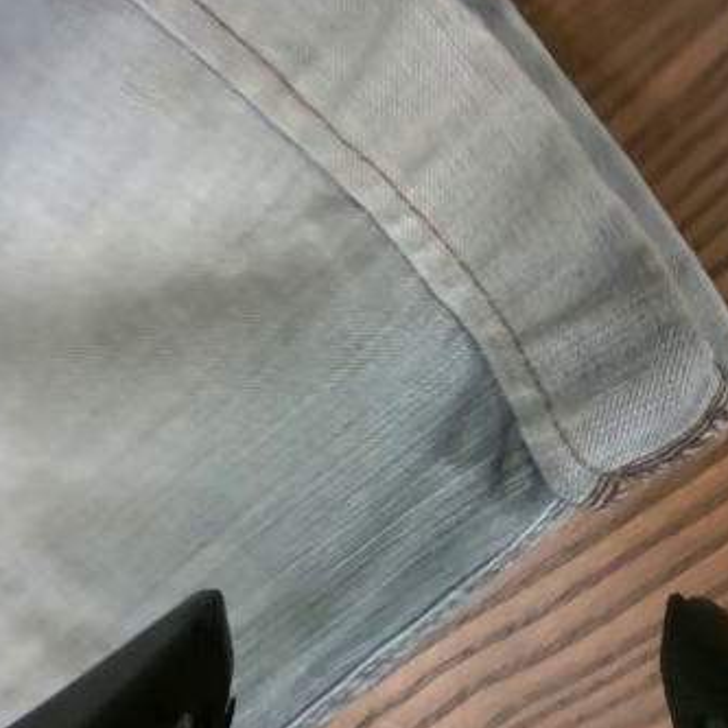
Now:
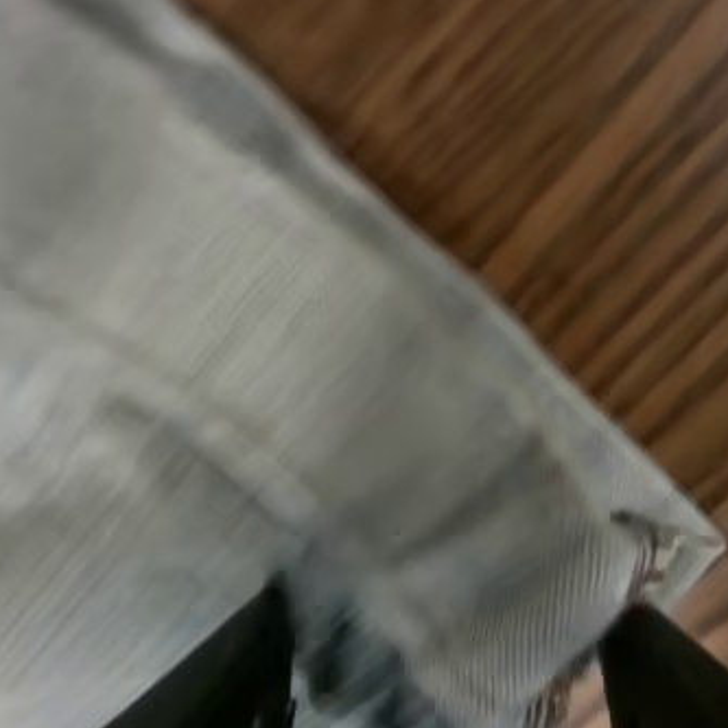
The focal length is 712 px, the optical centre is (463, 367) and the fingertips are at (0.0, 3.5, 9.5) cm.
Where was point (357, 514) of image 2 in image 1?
[501, 299]
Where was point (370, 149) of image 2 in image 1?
[546, 20]
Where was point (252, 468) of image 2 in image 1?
[429, 256]
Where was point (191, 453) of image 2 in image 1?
[385, 239]
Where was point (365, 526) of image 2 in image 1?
[506, 308]
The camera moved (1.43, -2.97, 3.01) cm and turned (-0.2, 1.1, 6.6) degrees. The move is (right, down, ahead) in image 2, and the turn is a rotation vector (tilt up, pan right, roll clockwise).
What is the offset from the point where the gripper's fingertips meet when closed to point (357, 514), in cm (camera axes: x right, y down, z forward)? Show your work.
In image 1: (501, 299)
Lens distortion: small
With the camera's turn undone = (501, 299) rotated by (0.2, -1.1, -6.6) degrees = (479, 293)
Shift in y = 293 - 514 = -221 px
Pixels from centre = 293 - 367 = -74 px
Depth = (focal length × move down - pixels from centre × move ahead) / shift = (712 × (-2.97) - (-74) × 3.01) / (-221) = (-2114.64 - (-222.74)) / (-221) = -1891.9 / (-221) = 8.6 cm
Right of the camera = (x - centre x) × depth / focal length = (357 - 463) × 8.6 / 712 = -1.3 cm
Down from the camera = (y - centre y) × depth / focal length = (514 - 367) × 8.6 / 712 = 1.8 cm
From the fingertips = (right, down, depth) - fingertips = (-1.3, 1.8, 8.6) - (0.0, 3.5, 9.5) = (-1.3, -1.7, -0.9) cm
Between the fingers? no
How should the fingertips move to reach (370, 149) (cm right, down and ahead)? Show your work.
In image 1: (546, 20)
Lens distortion: small
With the camera's turn undone = (546, 20) rotated by (0.2, -1.1, -6.6) degrees = (492, 11)
Shift in y = 11 - 149 = -138 px
Pixels from centre = 11 - 367 = -356 px
Depth = (focal length × move down - pixels from centre × move ahead) / shift = (712 × (-2.97) - (-356) × 3.01) / (-138) = (-2114.64 - (-1071.56)) / (-138) = -1043.08 / (-138) = 7.6 cm
Right of the camera = (x - centre x) × depth / focal length = (370 - 463) × 7.6 / 712 = -1.0 cm
Down from the camera = (y - centre y) × depth / focal length = (149 - 367) × 7.6 / 712 = -2.3 cm
From the fingertips = (right, down, depth) - fingertips = (-1.0, -2.3, 7.6) - (0.0, 3.5, 9.5) = (-1.0, -5.8, -1.9) cm
Between the fingers? no
